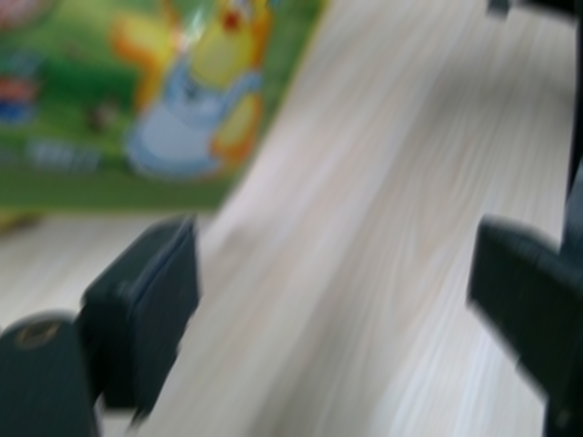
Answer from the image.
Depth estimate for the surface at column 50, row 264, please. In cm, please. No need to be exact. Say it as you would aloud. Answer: eighteen centimetres
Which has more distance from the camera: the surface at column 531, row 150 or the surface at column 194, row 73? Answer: the surface at column 531, row 150
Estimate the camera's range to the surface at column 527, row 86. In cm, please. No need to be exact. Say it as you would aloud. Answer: thirty-one centimetres
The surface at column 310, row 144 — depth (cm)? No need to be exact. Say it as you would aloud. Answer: twenty-five centimetres
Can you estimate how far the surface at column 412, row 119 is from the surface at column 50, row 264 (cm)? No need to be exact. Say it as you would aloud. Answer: twenty-three centimetres
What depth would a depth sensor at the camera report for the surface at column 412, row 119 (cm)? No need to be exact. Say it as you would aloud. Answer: twenty-seven centimetres
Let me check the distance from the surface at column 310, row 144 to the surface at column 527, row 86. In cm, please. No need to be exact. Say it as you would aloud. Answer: twenty centimetres
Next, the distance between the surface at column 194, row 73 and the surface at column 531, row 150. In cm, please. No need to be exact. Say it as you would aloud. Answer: twenty-four centimetres
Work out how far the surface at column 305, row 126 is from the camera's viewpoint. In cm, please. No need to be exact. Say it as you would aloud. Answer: twenty-six centimetres
